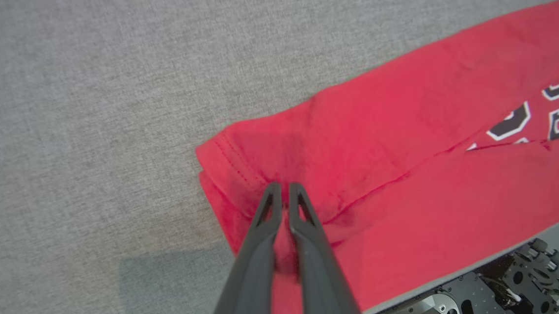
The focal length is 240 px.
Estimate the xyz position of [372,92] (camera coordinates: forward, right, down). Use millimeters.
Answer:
(130, 51, -35)

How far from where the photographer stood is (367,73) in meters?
0.134

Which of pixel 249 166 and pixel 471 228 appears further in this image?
pixel 471 228

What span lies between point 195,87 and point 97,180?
70 millimetres

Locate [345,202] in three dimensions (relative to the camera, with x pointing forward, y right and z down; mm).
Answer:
(129, 36, 25)

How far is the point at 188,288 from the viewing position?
13.9cm

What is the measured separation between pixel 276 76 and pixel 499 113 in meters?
0.137

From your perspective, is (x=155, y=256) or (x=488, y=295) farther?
(x=488, y=295)

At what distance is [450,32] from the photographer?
0.144 meters

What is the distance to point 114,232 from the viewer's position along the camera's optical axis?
0.131 meters

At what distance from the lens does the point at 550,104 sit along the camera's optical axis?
154mm

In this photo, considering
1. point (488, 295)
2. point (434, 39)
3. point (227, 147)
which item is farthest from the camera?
point (488, 295)

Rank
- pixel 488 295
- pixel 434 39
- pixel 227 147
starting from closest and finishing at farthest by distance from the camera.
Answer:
pixel 227 147
pixel 434 39
pixel 488 295

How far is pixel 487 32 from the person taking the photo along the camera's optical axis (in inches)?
5.45

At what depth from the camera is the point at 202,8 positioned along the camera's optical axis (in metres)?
0.128

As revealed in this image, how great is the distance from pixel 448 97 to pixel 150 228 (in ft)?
0.592

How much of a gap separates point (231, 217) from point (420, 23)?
15.8 cm

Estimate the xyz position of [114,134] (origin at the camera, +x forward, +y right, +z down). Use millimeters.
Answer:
(127, -84, -11)

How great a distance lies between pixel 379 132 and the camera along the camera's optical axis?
0.129 m

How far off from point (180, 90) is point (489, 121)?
7.04 inches

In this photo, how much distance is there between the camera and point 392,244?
5.44 inches

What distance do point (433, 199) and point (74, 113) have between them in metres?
0.203
